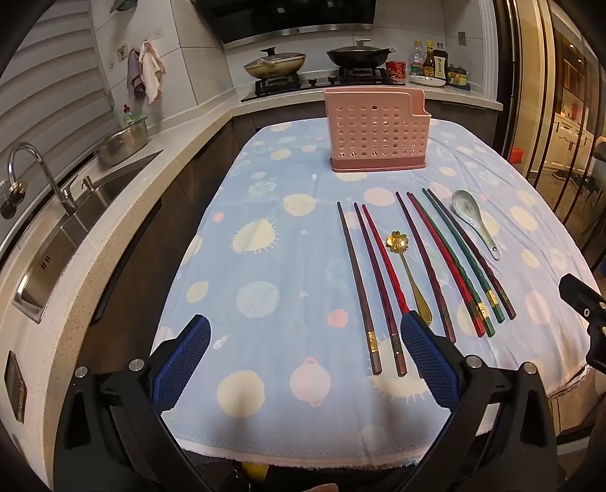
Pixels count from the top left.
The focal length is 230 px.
[request] What's the camera depth reading for the white ceramic soup spoon near (475, 221)?
[reply] It's 267 mm away.
[request] What's the depth of the gold flower-shaped spoon near (407, 268) in this frame?
[reply] It's about 239 mm away.
[request] Which one is more in the foreground, pixel (277, 229) or pixel (402, 68)?
[reply] It looks like pixel (277, 229) is nearer.
[request] How far is the pink perforated utensil holder near (375, 134) from me, looking through this camera?
[reply] 342 mm, roughly.
[request] Could you work out the distance between pixel (402, 68) and the gold flower-shaped spoon near (407, 268)?
[reply] Approximately 1355 mm.
[request] how far away is the white ceramic soup spoon near (475, 221) from the pink perforated utensil holder near (375, 134)
[reply] 210 mm
[request] How far away does pixel (279, 380) sit from the point where this was shot?
[reply] 178 mm from the camera.
[request] Measure pixel (279, 380) to pixel (463, 360), straight line.
[reply] Somewhere around 158 mm.
